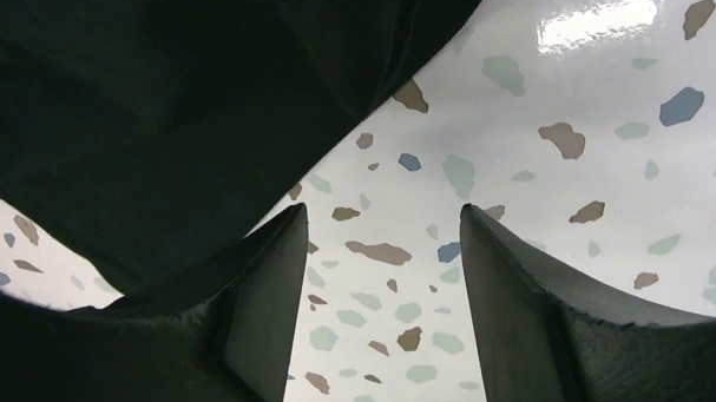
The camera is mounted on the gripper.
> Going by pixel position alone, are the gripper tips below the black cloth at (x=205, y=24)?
yes
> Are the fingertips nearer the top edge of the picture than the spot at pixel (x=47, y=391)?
yes
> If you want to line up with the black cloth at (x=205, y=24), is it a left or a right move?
left
